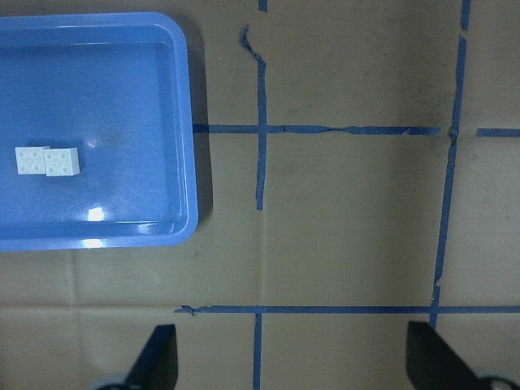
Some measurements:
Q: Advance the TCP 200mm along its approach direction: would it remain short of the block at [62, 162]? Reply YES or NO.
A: YES
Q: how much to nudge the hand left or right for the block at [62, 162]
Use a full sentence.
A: The horizontal offset in the image from the tool tip to the block at [62, 162] is 0.248m left.
